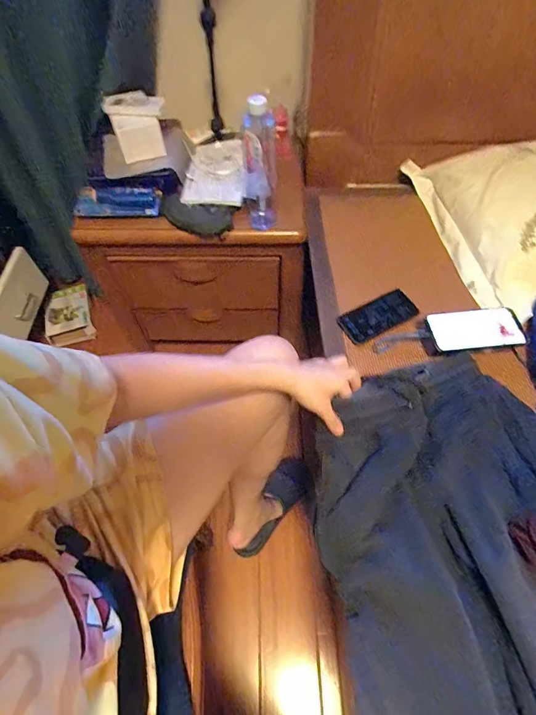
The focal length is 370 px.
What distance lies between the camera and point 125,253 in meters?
0.850

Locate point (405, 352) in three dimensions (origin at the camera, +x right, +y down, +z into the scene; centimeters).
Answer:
(25.4, -1.0, 68.0)

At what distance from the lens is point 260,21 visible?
987 mm

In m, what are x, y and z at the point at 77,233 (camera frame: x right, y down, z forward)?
(-0.416, -0.271, 0.803)

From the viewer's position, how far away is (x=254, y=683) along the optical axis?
77.3 centimetres

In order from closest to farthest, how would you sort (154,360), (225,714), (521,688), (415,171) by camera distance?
(154,360) → (521,688) → (225,714) → (415,171)

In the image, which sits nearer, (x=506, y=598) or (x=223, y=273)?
(x=506, y=598)

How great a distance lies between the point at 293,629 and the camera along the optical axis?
2.697ft

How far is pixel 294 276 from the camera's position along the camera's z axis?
910mm

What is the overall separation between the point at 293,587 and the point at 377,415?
0.570 metres

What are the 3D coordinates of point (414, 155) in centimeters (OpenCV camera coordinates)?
(37.0, -51.0, 92.8)

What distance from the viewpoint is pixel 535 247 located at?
715mm

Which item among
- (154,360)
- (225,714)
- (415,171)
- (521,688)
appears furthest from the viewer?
(415,171)

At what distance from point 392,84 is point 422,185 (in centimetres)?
23.5

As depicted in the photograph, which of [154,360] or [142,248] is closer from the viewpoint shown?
[154,360]

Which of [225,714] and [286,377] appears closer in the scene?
[286,377]

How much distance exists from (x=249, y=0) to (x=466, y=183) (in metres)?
0.700

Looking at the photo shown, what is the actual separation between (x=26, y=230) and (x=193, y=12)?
28.92 inches

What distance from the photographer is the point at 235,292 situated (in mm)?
968

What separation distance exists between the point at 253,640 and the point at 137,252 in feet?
2.978

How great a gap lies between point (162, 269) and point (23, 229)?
0.536 metres

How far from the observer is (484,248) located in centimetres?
76.5

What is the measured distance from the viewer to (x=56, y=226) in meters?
1.114
